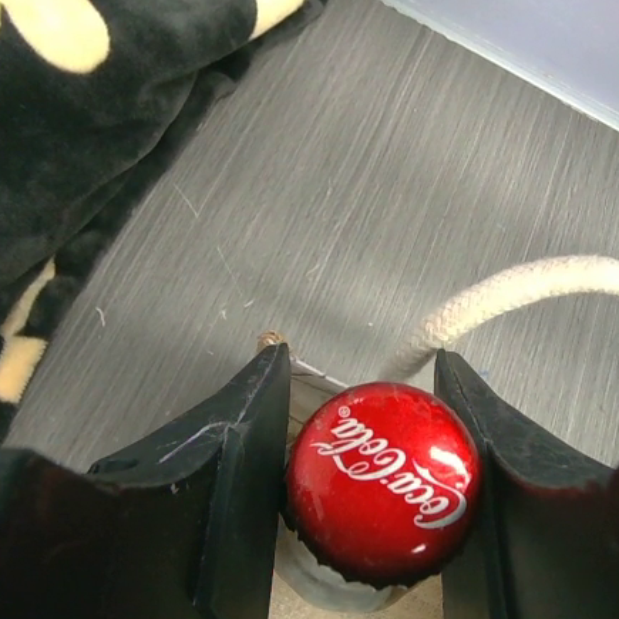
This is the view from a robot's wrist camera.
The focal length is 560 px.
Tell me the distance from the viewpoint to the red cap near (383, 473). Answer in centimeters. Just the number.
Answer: 8.4
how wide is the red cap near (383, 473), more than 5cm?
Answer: no
